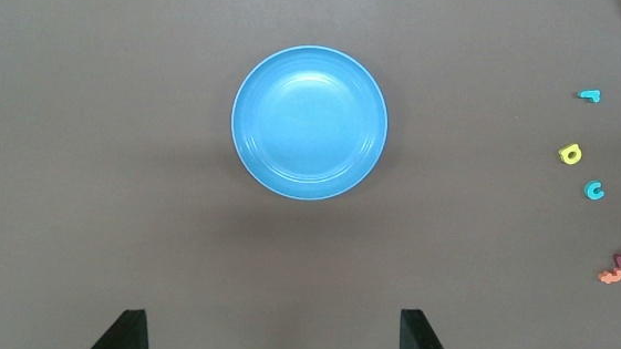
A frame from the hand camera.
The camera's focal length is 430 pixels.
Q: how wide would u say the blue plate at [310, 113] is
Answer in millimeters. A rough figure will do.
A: 197 mm
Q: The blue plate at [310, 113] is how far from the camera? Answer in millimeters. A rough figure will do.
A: 558 mm
